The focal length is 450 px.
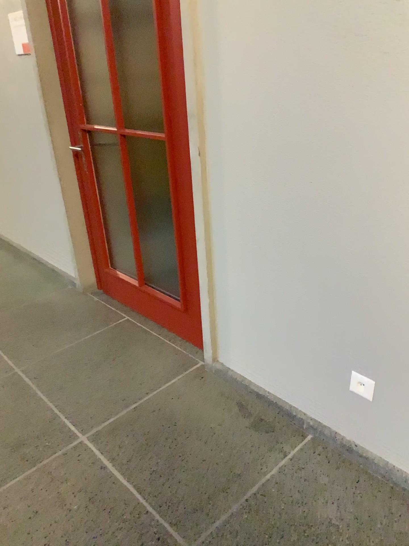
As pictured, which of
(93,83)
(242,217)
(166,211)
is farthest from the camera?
(166,211)

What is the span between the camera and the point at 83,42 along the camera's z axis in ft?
7.71

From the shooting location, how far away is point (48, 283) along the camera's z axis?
10.8 ft

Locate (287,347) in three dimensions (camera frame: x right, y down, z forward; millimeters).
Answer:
(338, 324, 1822)

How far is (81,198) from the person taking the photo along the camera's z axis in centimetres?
283

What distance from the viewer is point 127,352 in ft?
8.06

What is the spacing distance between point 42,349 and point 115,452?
0.92m

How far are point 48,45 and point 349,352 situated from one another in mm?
2180

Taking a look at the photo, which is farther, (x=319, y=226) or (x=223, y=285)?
(x=223, y=285)

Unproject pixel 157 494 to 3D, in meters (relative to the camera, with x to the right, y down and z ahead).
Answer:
(-0.17, 0.82, 1.64)

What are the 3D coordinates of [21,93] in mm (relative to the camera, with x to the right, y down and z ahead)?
(-1187, -1126, 2951)

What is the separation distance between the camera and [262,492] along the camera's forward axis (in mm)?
1617

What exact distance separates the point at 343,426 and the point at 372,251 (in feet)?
2.41

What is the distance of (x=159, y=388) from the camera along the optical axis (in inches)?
85.4

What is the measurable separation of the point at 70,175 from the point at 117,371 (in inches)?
49.1

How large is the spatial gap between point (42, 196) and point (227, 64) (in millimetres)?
2012

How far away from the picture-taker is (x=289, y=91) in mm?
1425

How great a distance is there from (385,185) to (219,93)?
0.70 m

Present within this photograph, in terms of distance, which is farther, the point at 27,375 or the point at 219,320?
the point at 27,375

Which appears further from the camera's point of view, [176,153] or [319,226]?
[176,153]

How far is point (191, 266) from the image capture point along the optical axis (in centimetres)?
222

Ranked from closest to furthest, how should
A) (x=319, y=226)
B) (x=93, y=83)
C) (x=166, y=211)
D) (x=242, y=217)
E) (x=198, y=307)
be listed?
(x=319, y=226)
(x=242, y=217)
(x=198, y=307)
(x=93, y=83)
(x=166, y=211)

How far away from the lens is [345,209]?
1.42 meters
